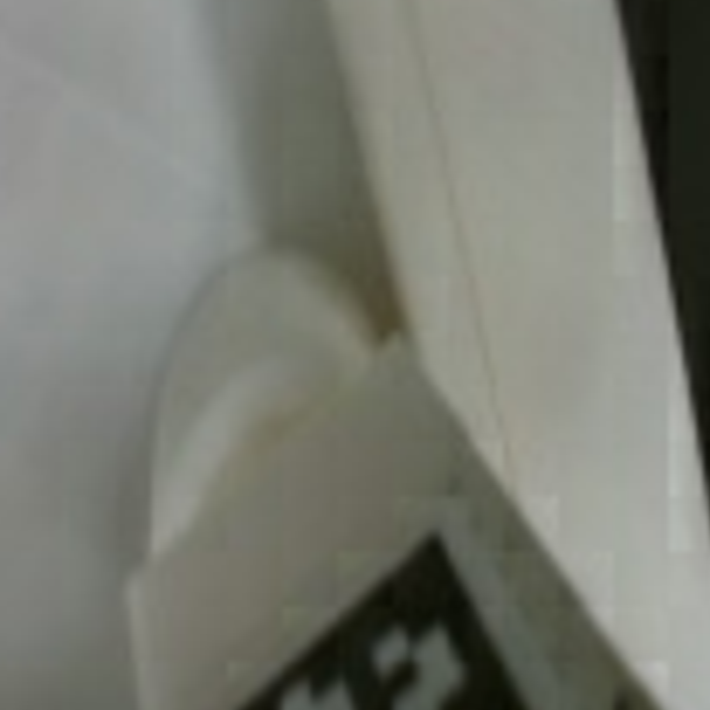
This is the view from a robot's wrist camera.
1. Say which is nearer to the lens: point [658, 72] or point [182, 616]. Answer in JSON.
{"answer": "point [182, 616]"}
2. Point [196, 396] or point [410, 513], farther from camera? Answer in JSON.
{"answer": "point [196, 396]"}
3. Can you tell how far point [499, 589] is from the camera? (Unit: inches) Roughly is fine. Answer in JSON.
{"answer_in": 3}
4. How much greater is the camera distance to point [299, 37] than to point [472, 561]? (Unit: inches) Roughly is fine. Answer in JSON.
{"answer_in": 2}
